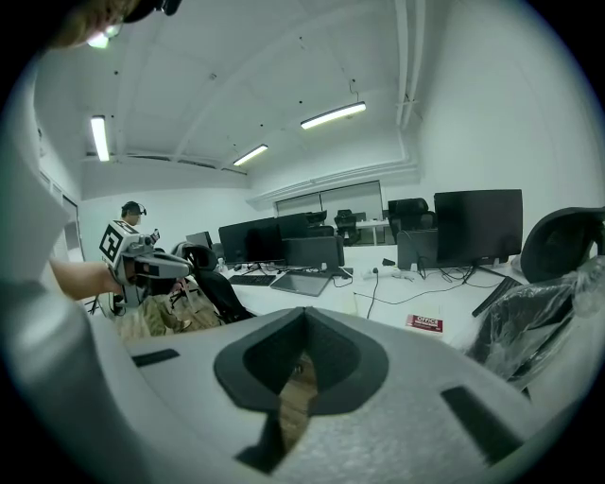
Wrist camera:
point 408,260 compared to point 257,121, nearer - point 408,260
depth reading for point 185,267 - 0.2 m
point 339,136 depth - 3.2 m
measured depth of point 212,228 - 3.8 m
camera depth of point 326,232 - 1.9 m
range to point 302,266 - 1.2 m
point 257,121 to point 185,267 dist - 3.7 m
